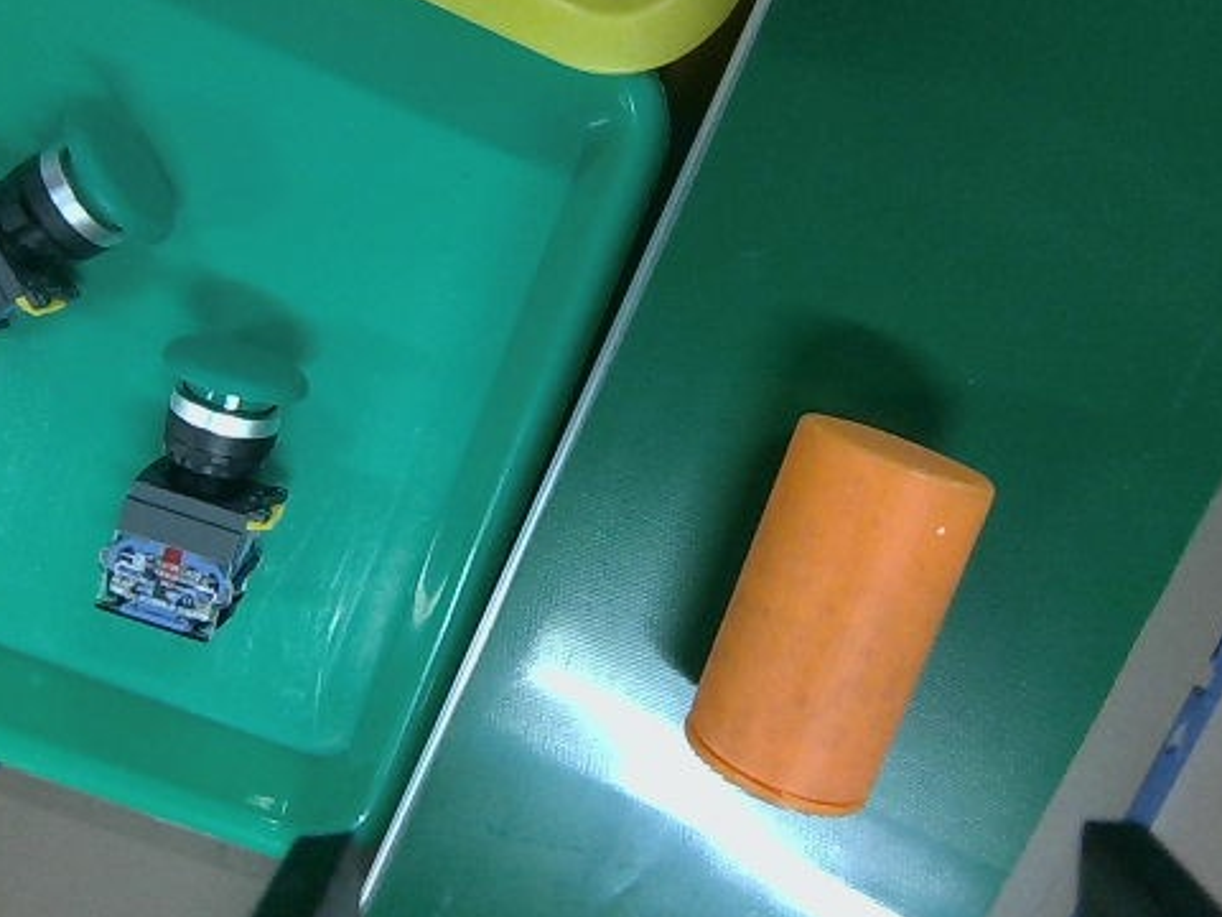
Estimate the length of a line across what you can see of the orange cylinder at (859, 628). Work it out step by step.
Actual size: about 4.5 cm
Edge pixels: (738, 580), (927, 656)
Apparent size = sqrt((927 - 738)^2 + (656 - 580)^2) = 204 px
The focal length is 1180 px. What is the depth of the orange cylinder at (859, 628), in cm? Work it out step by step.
Distance = focal length * actual size / apparent size = 1180 * 4.5 / 204 = 26.0 cm
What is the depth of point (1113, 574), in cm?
28.9
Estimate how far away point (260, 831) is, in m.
0.34
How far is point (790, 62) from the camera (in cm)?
26.3
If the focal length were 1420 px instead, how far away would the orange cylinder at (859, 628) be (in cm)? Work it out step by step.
Distance = focal length * actual size / apparent size = 1420 * 4.5 / 204 = 31.3 cm
